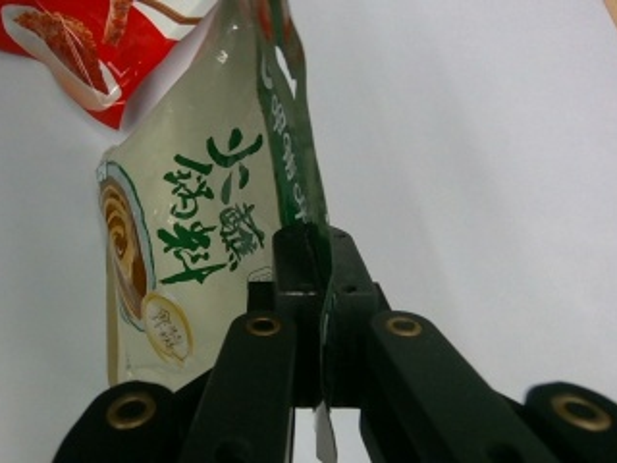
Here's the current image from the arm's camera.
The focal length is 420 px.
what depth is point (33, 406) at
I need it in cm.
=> 17.8 centimeters
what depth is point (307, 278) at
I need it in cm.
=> 8.4 centimeters
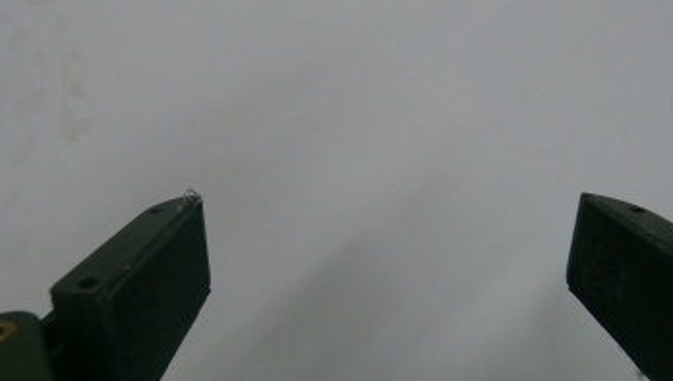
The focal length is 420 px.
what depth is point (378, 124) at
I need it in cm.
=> 17.3 centimeters
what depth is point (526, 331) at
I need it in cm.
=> 13.4 centimeters
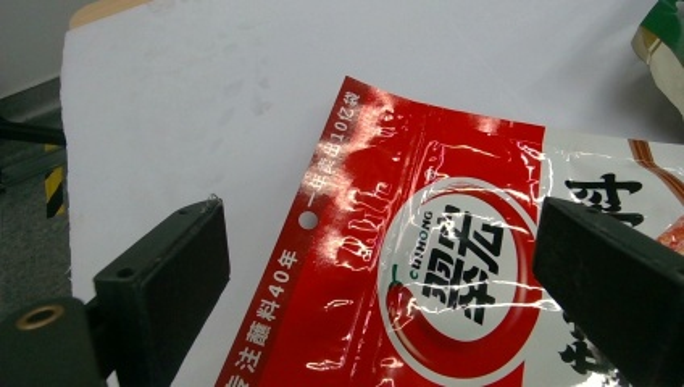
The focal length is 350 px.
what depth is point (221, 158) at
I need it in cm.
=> 19.8 centimeters
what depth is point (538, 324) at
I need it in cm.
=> 12.7 centimeters
